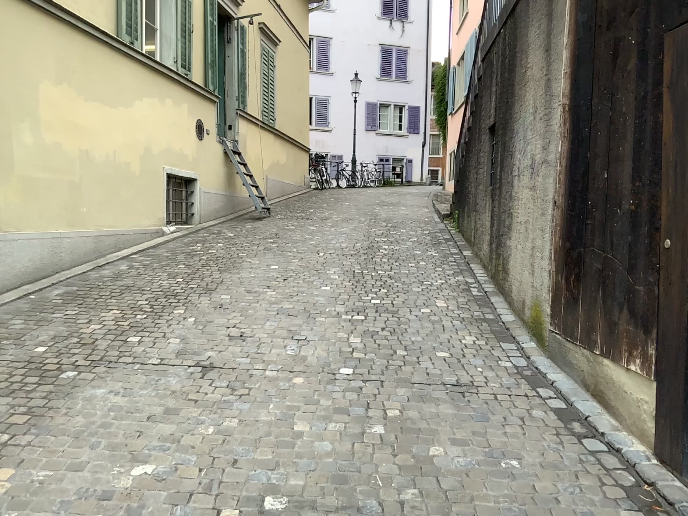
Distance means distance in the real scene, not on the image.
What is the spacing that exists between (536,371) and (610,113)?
6.08 feet

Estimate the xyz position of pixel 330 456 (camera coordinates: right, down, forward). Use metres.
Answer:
(-0.07, 0.98, 2.89)

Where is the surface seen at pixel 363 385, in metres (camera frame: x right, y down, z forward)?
(0.12, 0.82, 3.79)

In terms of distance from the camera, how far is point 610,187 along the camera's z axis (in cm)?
343

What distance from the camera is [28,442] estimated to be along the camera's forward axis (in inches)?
112

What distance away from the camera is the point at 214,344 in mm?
4392

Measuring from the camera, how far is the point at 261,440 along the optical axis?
9.91 ft

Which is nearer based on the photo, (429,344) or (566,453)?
(566,453)

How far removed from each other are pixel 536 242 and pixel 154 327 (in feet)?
10.3

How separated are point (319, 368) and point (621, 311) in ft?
6.33

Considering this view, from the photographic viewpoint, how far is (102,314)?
491 centimetres

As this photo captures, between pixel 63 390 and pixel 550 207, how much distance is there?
351 cm

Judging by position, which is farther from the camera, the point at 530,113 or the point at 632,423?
the point at 530,113

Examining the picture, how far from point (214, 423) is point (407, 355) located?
1.69 metres

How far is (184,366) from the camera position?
397cm

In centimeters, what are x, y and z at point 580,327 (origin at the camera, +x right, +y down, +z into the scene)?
(153, 45, 380)

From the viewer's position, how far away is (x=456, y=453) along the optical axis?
117 inches

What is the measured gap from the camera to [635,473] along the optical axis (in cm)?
287

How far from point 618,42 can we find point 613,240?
113 centimetres

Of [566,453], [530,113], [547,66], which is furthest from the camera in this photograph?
[530,113]

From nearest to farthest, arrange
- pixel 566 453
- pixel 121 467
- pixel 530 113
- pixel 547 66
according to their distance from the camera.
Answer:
1. pixel 121 467
2. pixel 566 453
3. pixel 547 66
4. pixel 530 113

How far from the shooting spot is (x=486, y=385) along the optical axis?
12.8 ft

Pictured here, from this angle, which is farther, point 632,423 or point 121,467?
point 632,423
